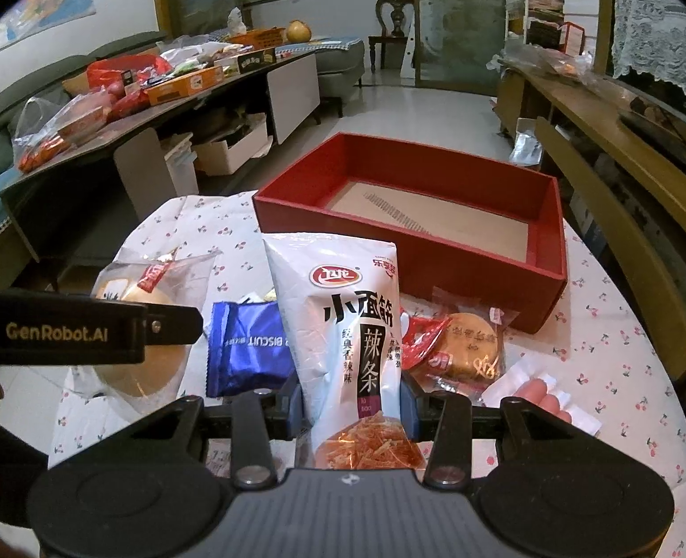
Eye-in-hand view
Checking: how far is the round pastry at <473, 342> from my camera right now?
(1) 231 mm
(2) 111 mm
1
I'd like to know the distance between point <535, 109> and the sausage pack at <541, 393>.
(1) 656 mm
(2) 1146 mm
2
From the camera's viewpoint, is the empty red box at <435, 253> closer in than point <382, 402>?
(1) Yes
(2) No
2
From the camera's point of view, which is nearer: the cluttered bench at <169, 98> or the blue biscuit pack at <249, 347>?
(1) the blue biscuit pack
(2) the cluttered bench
1
